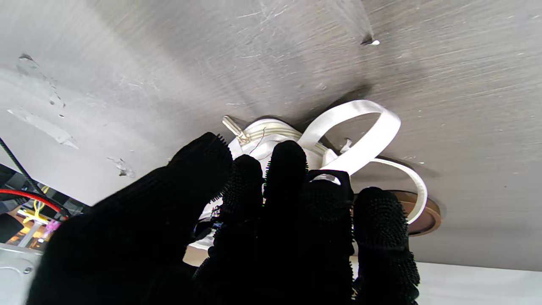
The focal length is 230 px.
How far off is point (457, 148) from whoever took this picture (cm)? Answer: about 21.6 cm
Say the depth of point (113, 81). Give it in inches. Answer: about 10.5 in
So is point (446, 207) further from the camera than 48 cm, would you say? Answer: no
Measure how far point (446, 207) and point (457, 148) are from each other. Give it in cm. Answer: about 12.2 cm
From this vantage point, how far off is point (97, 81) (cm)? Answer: about 27.2 cm
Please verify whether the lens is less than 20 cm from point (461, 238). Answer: no
